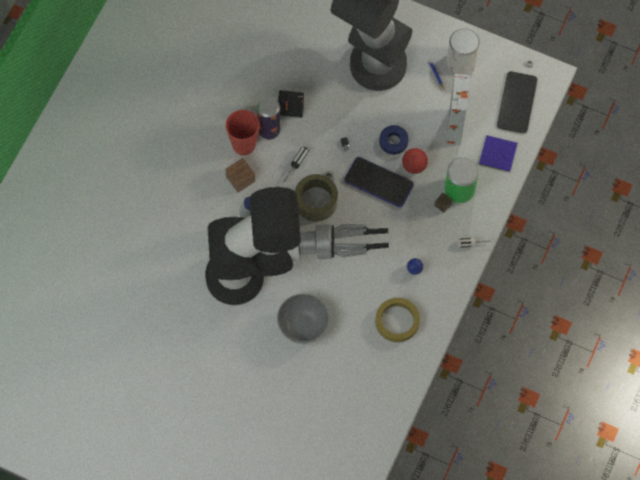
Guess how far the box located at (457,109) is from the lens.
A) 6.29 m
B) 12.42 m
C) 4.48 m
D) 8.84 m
C) 4.48 m
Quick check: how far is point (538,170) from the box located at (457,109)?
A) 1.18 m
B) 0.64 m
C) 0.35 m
A) 1.18 m
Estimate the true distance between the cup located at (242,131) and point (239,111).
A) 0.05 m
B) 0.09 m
B) 0.09 m
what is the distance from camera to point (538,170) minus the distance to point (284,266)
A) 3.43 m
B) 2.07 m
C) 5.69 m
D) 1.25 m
D) 1.25 m
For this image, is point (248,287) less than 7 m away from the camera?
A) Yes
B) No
A) Yes
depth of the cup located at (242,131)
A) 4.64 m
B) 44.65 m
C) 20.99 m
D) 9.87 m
A) 4.64 m
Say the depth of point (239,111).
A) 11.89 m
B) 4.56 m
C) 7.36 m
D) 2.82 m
B) 4.56 m
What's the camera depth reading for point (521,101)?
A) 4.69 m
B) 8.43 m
A) 4.69 m
